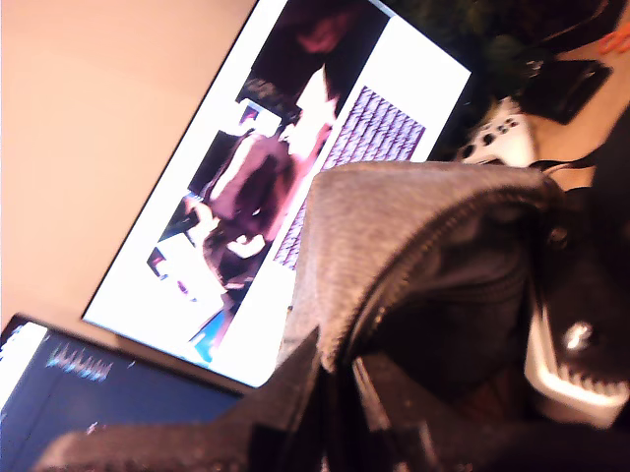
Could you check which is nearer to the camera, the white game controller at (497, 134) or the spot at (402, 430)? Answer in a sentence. The spot at (402, 430) is the nearer one.
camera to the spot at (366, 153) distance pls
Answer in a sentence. It's about 60.9 cm away.
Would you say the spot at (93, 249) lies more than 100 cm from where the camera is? Nope
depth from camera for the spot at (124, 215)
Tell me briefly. Estimated at 59.3 cm.
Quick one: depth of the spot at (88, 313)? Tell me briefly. Maybe 51.6 cm.
